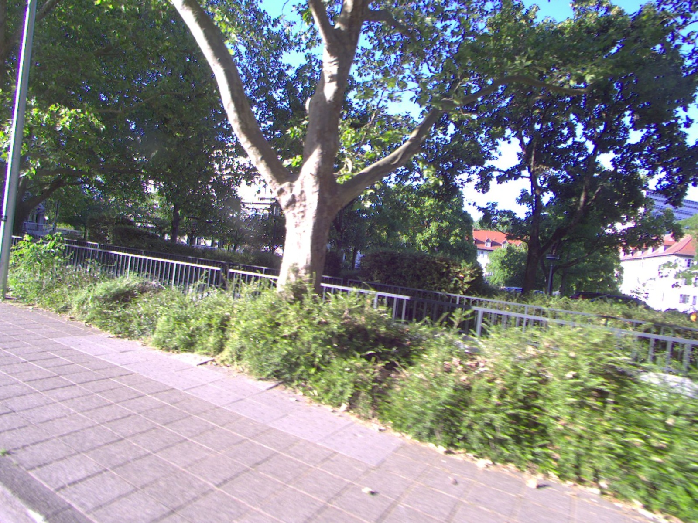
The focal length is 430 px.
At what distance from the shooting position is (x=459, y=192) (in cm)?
1623

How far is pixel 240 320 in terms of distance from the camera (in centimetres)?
511

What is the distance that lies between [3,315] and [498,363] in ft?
22.2

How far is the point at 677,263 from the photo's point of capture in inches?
2562

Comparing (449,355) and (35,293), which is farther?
(35,293)

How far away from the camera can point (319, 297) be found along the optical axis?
216 inches

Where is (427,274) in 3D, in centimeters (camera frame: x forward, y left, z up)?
(1120, -203, -34)

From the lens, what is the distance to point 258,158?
217 inches

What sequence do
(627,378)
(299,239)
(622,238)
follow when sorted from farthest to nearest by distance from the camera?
(622,238) → (299,239) → (627,378)

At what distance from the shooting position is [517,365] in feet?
12.8

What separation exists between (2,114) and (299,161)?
25.0ft

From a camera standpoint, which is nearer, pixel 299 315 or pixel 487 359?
pixel 487 359

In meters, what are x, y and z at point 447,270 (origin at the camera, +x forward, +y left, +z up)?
(11.07, -2.52, -0.22)

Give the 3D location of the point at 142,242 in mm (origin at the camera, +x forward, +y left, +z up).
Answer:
(17440, 8464, 776)

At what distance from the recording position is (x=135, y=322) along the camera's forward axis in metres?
5.88

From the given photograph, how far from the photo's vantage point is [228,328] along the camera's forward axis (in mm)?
5375

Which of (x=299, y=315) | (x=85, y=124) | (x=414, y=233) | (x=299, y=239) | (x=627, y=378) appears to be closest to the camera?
(x=627, y=378)

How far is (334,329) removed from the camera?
4.64m

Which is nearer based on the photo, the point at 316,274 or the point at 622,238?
the point at 316,274

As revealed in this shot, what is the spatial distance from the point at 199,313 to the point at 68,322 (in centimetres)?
225

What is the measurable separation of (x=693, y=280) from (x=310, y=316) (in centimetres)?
7869

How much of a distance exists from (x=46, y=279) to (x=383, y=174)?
6.28 m

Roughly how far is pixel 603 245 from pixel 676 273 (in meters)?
55.5
